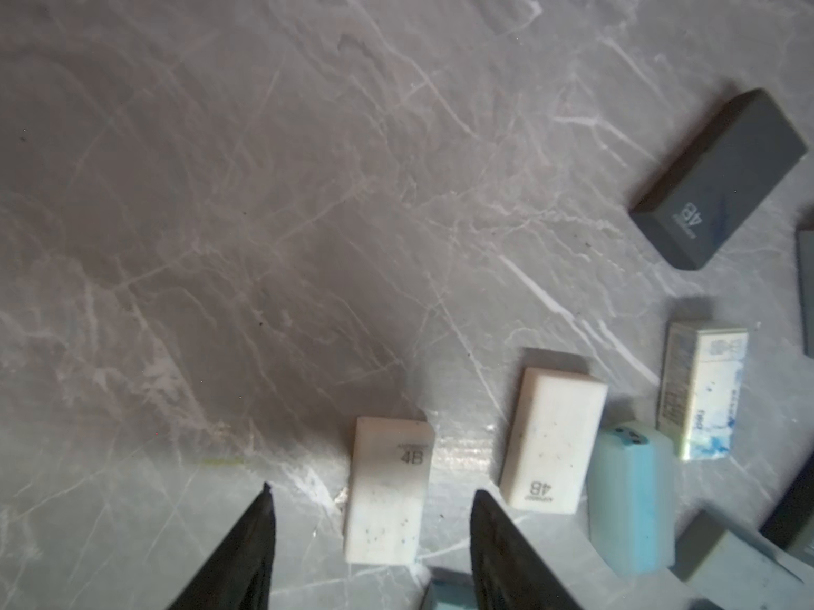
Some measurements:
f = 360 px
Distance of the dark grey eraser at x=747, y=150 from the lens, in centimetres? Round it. approximately 10 centimeters
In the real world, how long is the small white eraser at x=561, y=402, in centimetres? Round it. approximately 5 centimeters
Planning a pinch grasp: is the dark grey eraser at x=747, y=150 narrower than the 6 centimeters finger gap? yes
